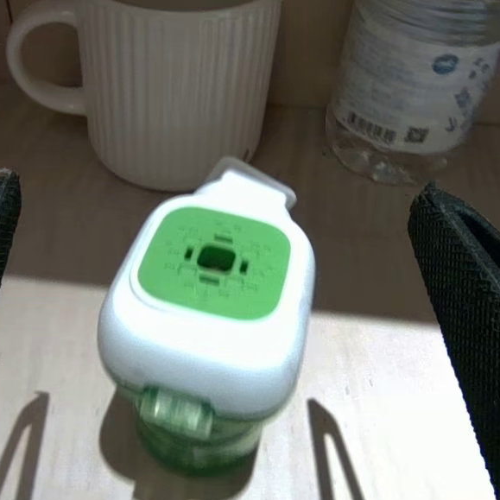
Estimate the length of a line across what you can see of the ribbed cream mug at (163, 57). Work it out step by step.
Actual size ~ 12.0 cm
Endpoints: (9, 33), (269, 75)
Size in pixels = sqrt((269 - 9)**2 + (75 - 33)**2) = 263 px
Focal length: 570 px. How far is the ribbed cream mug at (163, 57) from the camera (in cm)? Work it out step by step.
Distance from the camera = focal length * actual size / size in pixels = 570 * 12.0 / 263 = 26.0 cm
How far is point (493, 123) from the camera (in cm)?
32.3
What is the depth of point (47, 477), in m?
0.181
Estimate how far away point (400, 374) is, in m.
0.210
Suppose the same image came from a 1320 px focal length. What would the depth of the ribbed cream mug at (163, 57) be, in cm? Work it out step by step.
Distance from the camera = focal length * actual size / size in pixels = 1320 * 12.0 / 263 = 60.2 cm
